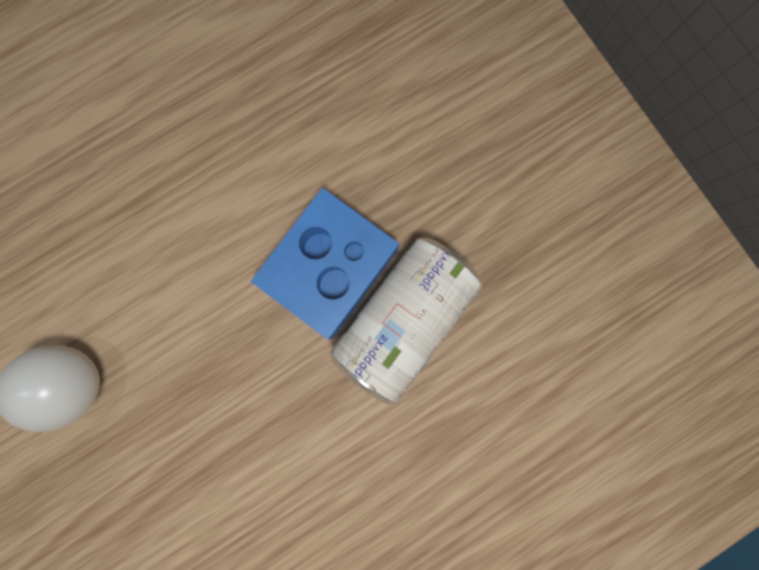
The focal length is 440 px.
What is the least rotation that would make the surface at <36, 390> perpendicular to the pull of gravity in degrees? 23
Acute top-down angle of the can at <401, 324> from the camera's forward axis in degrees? 38
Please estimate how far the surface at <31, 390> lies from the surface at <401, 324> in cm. 27
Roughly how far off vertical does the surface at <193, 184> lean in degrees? 90
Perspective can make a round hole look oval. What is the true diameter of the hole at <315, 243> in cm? 3
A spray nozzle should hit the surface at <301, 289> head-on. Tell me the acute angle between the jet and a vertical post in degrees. 0
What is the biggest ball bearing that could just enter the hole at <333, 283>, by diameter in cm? 3
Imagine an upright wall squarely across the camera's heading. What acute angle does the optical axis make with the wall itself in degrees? 5
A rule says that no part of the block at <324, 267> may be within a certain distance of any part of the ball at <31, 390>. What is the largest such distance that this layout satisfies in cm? 15
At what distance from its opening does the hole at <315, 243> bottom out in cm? 3
